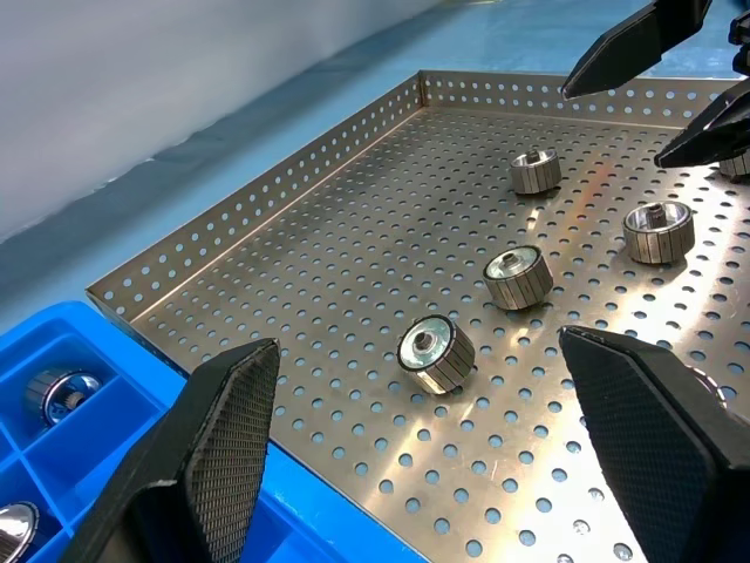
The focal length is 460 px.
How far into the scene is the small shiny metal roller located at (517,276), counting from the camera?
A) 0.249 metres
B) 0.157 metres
A)
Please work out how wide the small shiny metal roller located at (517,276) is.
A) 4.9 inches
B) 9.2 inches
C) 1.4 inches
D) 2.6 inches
C)
